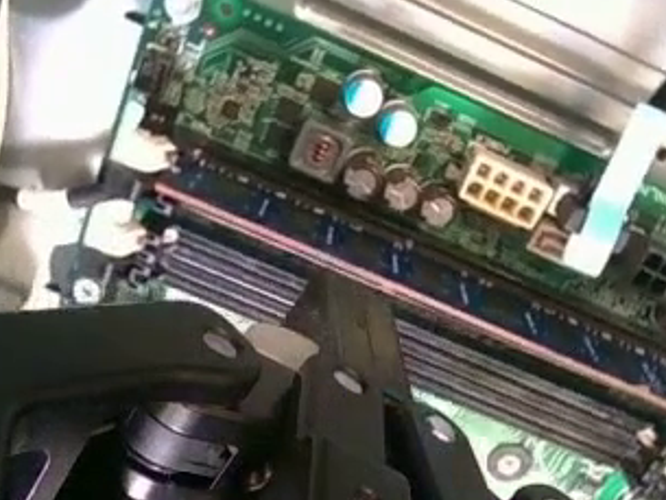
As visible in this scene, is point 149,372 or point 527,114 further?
point 527,114

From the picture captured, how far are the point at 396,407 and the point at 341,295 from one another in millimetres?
32

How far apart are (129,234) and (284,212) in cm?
3.7

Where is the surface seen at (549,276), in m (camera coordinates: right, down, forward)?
(0.052, 0.007, 0.208)

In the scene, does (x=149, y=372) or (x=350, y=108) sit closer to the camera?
(x=149, y=372)

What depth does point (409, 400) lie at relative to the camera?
126 mm

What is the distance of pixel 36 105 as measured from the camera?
0.209m

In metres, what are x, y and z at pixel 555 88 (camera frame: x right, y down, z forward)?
(0.051, -0.036, 0.203)

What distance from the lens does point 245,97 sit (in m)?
0.197

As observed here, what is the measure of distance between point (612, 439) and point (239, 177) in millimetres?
115

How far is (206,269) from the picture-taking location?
0.206 metres

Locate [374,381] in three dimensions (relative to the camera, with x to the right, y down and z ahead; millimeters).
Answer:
(6, 19, 126)

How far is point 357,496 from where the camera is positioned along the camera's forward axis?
0.297 feet

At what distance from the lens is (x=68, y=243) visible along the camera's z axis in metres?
0.217

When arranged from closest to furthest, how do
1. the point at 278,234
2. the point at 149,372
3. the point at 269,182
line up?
the point at 149,372
the point at 278,234
the point at 269,182

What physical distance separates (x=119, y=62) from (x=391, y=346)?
106mm

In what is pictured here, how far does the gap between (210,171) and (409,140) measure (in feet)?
0.142

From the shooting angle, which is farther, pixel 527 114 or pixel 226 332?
pixel 527 114

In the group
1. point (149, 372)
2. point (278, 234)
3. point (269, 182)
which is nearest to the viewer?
point (149, 372)

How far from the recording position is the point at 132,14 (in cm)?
20.1

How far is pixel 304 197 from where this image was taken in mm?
195

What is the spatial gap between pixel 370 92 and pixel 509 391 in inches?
3.21

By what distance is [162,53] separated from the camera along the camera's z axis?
7.56 inches
